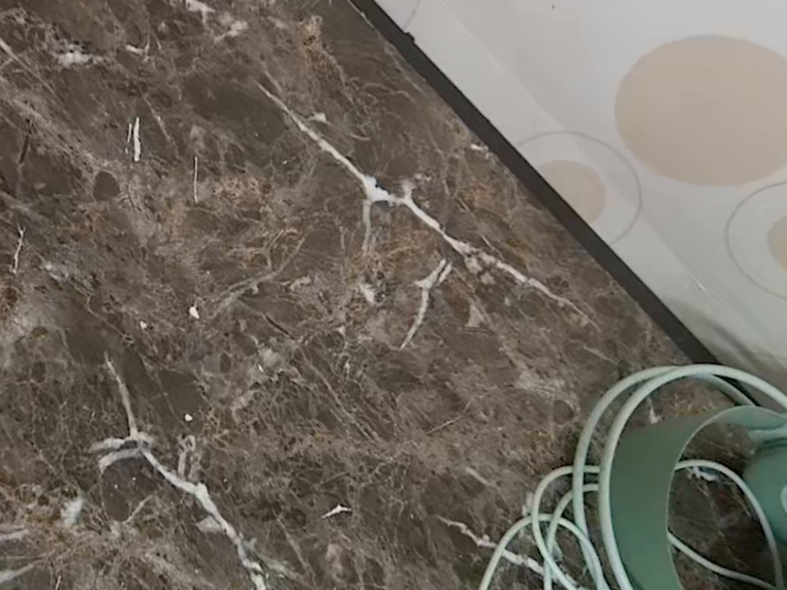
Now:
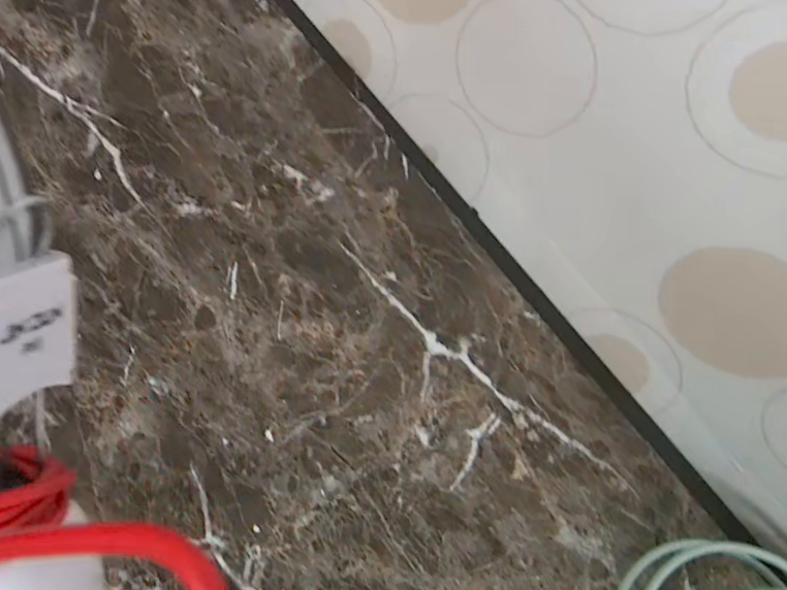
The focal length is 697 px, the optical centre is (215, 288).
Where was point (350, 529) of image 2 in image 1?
[294, 404]
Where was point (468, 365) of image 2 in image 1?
[413, 209]
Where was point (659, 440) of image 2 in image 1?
[618, 269]
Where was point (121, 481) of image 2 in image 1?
[23, 385]
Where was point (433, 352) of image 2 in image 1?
[373, 199]
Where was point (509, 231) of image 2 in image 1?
[449, 55]
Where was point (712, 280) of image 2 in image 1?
[675, 79]
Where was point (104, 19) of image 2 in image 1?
out of view
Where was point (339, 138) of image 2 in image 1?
out of view
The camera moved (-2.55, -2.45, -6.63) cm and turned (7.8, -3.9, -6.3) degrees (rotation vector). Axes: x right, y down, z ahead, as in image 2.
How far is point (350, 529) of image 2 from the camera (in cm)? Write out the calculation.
In image 1: (294, 404)
Lens distortion: small, but non-square pixels can throw off triangulation
Estimated depth ≈ 46.0 cm
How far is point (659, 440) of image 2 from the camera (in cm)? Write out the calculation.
In image 1: (618, 269)
Lens distortion: small, but non-square pixels can throw off triangulation
Estimated depth ≈ 56.0 cm
